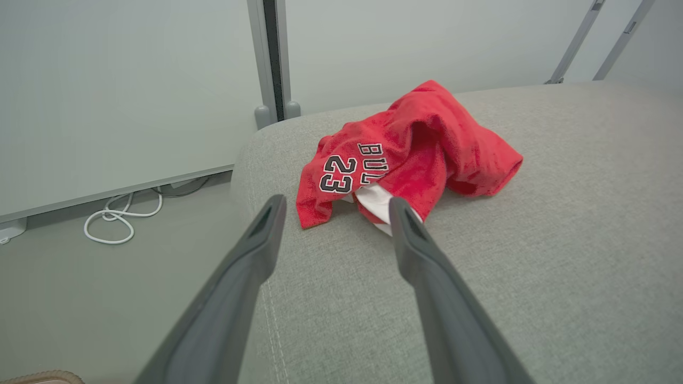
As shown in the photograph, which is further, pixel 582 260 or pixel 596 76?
pixel 596 76

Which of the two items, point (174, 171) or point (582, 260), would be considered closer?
point (582, 260)

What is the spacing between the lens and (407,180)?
212 millimetres

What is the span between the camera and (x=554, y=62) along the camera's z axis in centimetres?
92.6

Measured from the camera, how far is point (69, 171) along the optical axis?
571mm

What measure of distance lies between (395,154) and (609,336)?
8.11 inches

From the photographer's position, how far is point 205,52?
0.53 meters

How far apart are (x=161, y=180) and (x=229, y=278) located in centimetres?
75.6

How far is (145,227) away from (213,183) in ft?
0.68

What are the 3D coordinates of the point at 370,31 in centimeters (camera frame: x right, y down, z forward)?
(7.5, -38.7, 62.4)

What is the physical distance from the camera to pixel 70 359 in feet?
1.47

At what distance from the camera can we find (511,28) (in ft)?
2.48

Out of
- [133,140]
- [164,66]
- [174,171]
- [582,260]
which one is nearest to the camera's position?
[582,260]

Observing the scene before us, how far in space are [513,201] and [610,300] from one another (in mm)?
109

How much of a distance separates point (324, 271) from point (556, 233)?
0.22 m

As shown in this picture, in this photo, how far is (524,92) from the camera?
19.45 inches

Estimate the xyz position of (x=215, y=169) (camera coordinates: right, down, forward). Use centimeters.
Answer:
(-34.5, -6.2, 72.6)

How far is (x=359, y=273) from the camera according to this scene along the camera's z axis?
21.2 cm

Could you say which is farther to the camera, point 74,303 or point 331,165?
point 74,303

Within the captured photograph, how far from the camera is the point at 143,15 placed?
449mm

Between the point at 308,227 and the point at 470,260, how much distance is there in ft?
0.47

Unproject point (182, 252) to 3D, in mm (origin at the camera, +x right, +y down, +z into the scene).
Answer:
(-376, 146, 621)

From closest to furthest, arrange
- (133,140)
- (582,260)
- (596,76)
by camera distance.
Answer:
(582,260), (133,140), (596,76)
